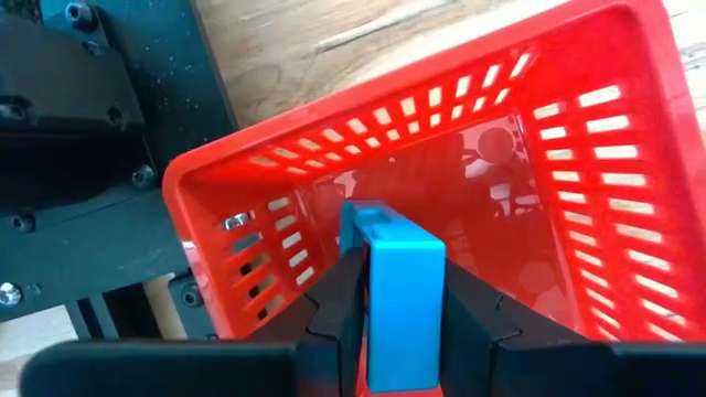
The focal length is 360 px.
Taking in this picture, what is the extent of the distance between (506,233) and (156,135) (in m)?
0.13

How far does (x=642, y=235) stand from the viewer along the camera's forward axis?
0.09 m

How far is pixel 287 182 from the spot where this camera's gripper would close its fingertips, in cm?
5.0

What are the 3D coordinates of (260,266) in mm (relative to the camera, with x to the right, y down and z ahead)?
(-30, 20, 112)

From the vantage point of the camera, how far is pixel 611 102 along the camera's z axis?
8.0 centimetres

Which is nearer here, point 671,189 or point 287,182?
point 671,189

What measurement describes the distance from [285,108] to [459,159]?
0.07 m

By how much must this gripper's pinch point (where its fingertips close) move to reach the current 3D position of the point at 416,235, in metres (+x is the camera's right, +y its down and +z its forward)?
(0.004, -0.011, -0.028)

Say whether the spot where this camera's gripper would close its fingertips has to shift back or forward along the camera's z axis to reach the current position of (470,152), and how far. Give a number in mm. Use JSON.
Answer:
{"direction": "forward", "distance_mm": 19}

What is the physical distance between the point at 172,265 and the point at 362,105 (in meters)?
0.10

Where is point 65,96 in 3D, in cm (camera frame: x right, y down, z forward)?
(-8.1, -2.9, 9.9)

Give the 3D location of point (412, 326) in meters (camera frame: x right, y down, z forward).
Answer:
(0.012, 0.027, 0.076)

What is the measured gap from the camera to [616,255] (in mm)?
99

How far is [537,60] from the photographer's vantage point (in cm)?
8.3

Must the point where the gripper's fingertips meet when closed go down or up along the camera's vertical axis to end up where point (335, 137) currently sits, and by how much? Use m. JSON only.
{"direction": "up", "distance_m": 0.037}

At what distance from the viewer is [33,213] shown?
5.40 inches

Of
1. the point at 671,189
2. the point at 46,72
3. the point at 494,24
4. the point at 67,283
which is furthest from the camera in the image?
the point at 67,283

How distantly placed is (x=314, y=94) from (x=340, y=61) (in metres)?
0.01

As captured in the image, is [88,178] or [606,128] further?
[88,178]

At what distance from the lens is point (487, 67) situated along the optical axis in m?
0.08

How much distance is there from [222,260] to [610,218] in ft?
0.35

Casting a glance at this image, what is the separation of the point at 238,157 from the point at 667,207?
9.7 cm

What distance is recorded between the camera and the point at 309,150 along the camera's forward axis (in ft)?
0.34

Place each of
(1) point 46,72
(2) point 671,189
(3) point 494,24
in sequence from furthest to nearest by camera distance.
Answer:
(3) point 494,24 → (1) point 46,72 → (2) point 671,189

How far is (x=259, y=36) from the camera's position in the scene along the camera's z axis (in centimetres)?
13.3

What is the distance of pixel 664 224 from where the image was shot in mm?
78
